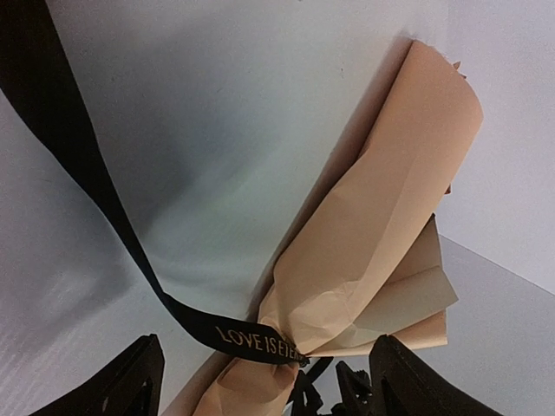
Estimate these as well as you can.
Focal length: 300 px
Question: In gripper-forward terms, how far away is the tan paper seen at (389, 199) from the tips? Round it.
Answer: 0.09 m forward.

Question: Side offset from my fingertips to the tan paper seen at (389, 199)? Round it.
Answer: Just about 0.07 m right.

